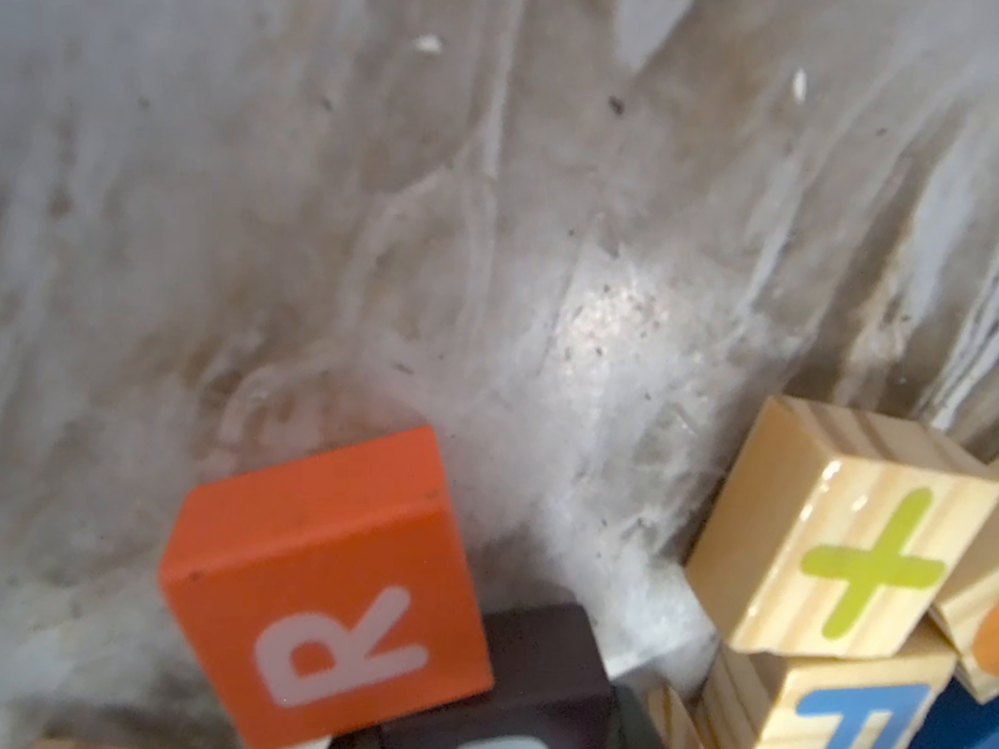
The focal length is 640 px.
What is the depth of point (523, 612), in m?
0.094
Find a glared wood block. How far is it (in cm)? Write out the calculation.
Location: (856, 502)
Edge pixels: (779, 654), (897, 419)
Span in the image = √((897 - 779)² + (654 - 419)²) = 263 px
Actual span ≈ 3.4 cm
Depth = focal length · actual span / span in the image = 640 · 3.4 / 263 = 8.3 cm
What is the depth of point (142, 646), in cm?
8.5
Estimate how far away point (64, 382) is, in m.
0.068
